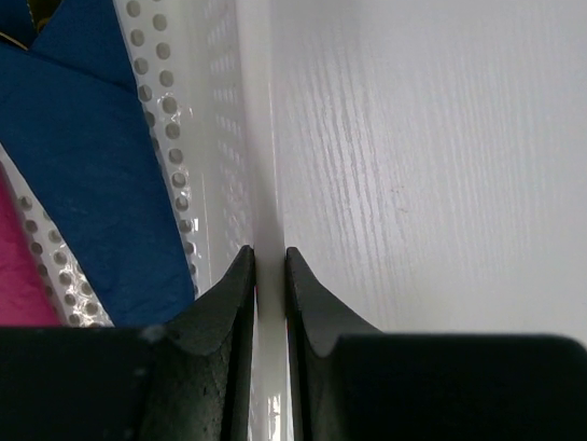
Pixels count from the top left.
<question>which is deeper point (59, 81) or point (427, 46)</question>
<answer>Point (427, 46).</answer>
<question>Calculate the distance from point (47, 320) to point (59, 81). [cm] No need to be exact.</question>
<answer>12 cm.</answer>
<question>Find how much deeper point (463, 185) is than point (296, 259) in this image. [cm] No need to be exact.</question>
<answer>9 cm.</answer>
